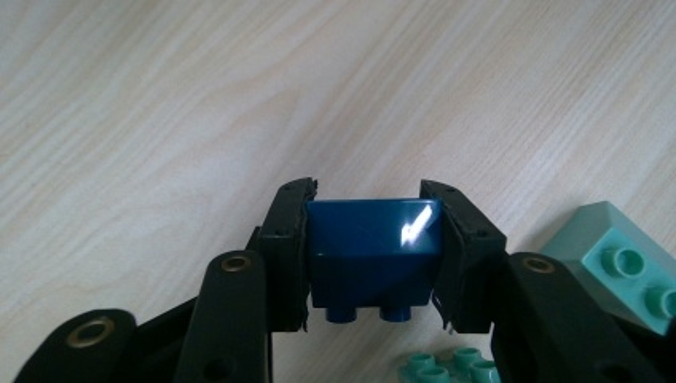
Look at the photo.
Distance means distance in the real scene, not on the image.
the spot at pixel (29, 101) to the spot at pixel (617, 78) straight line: 25 cm.
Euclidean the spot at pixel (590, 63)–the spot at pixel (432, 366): 14 cm.
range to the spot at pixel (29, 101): 15 cm.
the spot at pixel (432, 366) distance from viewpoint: 11 cm.
